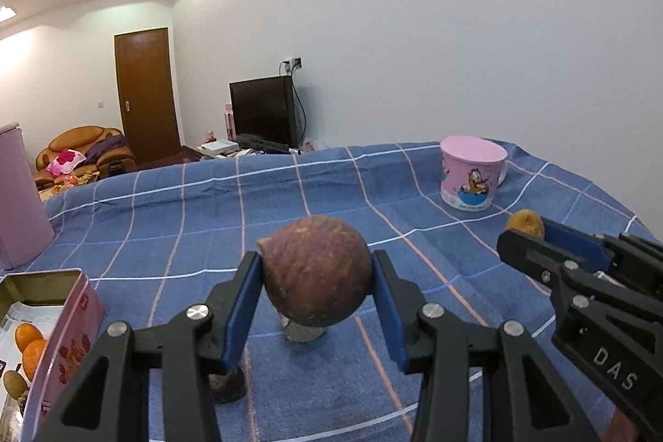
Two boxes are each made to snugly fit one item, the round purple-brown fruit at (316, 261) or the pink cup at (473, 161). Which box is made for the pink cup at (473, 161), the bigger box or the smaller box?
the bigger box
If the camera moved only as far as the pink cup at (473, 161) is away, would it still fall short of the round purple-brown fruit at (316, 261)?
no
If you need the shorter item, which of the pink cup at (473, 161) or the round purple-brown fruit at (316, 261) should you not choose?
the pink cup
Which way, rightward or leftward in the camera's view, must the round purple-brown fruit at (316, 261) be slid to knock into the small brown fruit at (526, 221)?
rightward
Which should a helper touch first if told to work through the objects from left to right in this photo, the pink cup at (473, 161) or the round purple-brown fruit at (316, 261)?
the round purple-brown fruit
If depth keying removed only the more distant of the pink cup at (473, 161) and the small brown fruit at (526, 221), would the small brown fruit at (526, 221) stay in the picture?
yes
